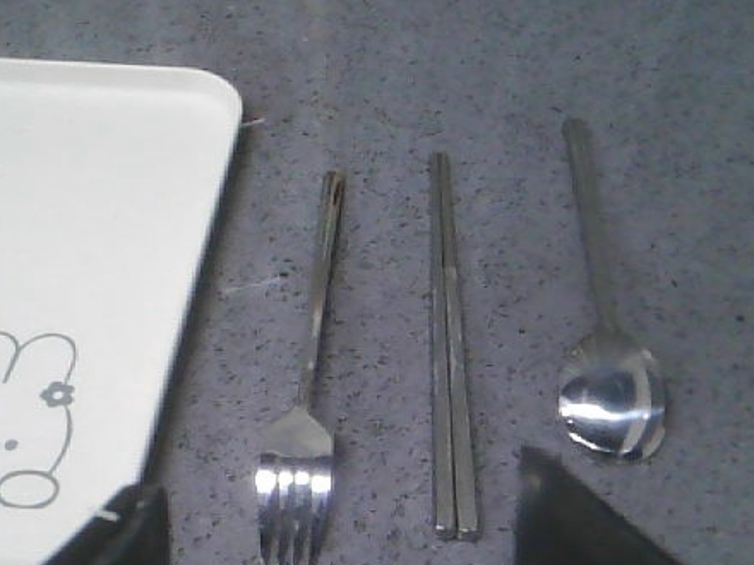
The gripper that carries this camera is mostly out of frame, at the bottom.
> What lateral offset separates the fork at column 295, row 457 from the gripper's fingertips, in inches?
Roughly 0.6 in left for the fork at column 295, row 457.
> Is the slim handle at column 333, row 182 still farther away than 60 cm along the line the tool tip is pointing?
No.
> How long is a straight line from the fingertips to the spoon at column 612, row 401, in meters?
Roughly 0.205 m.
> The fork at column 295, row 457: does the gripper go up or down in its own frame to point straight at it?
Shift down.
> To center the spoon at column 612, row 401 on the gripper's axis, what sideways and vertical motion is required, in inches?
Move 3.7 in right and 2.5 in down.
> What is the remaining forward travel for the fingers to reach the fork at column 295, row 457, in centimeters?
Approximately 15.1 cm.
